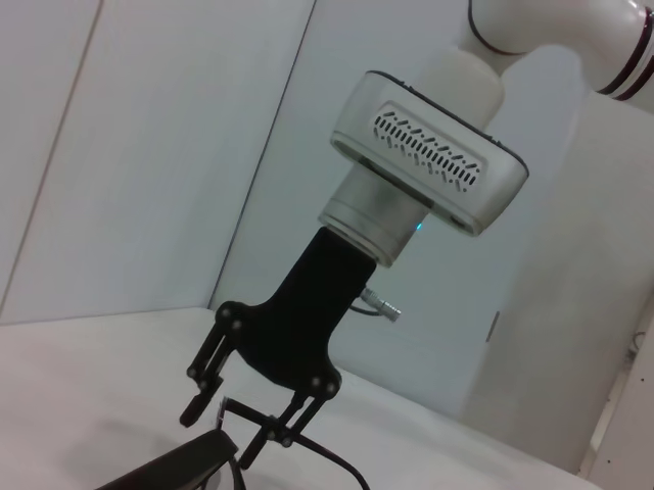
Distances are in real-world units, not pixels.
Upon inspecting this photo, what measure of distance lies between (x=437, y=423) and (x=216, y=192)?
1.374ft

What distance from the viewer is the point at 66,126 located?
56.7 cm

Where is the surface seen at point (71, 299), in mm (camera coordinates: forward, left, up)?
(658, 262, -54)

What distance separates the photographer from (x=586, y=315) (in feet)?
5.99

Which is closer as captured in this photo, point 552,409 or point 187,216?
point 187,216

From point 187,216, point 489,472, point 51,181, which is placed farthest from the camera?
point 187,216

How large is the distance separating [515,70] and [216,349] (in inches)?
23.98

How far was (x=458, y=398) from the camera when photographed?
33.51 inches

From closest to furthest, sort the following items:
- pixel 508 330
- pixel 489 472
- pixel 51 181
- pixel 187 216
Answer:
pixel 51 181, pixel 489 472, pixel 187 216, pixel 508 330

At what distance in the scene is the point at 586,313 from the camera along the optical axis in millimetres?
1826

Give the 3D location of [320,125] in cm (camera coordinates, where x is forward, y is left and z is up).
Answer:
(90.1, 0.0, 17.9)

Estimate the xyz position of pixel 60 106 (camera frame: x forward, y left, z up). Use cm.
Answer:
(55.3, 22.9, 12.5)

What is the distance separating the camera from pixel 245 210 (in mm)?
934

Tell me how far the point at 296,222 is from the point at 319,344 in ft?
1.73

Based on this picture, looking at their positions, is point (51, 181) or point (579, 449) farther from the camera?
point (579, 449)

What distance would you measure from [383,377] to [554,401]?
3.821 feet

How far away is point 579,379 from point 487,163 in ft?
5.50

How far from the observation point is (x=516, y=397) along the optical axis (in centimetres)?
182.5

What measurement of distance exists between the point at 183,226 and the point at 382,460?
0.39 metres

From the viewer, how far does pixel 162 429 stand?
1.605 ft

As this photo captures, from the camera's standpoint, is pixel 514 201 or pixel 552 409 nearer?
pixel 514 201

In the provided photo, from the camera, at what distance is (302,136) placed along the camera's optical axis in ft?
2.98

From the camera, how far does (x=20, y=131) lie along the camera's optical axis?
52.4 cm
